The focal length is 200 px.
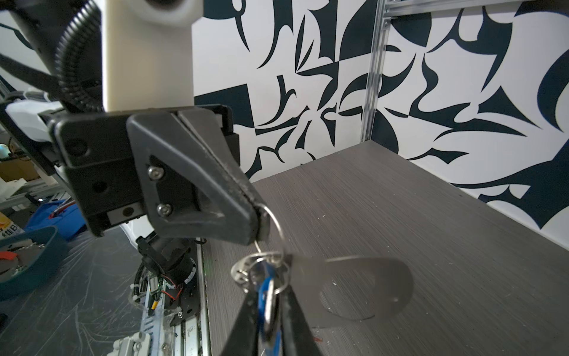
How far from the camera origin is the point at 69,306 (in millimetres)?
444

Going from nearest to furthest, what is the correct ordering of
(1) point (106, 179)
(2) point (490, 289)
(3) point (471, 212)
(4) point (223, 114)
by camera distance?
(1) point (106, 179) → (4) point (223, 114) → (2) point (490, 289) → (3) point (471, 212)

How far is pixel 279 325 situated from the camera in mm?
71

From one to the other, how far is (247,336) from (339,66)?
788 mm

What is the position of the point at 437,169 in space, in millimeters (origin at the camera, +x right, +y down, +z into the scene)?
(527, -30, 628)

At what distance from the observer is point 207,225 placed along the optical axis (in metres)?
0.10

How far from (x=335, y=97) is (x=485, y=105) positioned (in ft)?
1.31

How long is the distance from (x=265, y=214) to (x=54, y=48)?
0.17 meters

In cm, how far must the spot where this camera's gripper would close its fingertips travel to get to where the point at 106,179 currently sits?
10.1

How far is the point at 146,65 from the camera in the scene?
0.352 ft

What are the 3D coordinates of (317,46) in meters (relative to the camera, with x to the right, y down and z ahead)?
(0.145, -0.396, 0.627)

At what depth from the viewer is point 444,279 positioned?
1.270 feet

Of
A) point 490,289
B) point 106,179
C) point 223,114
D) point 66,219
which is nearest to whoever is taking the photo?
point 106,179

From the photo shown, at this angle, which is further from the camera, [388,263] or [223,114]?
[388,263]

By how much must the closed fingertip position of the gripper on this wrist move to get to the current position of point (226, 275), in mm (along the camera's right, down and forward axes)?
(-101, 154, 360)

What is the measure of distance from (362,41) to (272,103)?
1.194ft

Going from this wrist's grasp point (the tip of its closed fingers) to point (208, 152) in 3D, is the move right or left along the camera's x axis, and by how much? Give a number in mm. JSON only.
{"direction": "left", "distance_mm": 28}

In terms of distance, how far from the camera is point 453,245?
0.43 metres

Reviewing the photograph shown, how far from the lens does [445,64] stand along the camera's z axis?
535mm

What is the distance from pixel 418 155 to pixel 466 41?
31.0cm

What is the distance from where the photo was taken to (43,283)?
1.636 ft

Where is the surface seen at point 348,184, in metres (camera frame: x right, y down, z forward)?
(0.245, 0.013, 0.633)

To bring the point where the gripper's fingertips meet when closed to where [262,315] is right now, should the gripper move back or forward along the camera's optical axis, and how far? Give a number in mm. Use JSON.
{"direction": "back", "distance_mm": 19}

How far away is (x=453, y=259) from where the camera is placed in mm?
413

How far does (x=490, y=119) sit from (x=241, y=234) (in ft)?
2.27

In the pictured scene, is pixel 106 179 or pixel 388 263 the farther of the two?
pixel 388 263

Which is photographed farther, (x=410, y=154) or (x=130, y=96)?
(x=410, y=154)
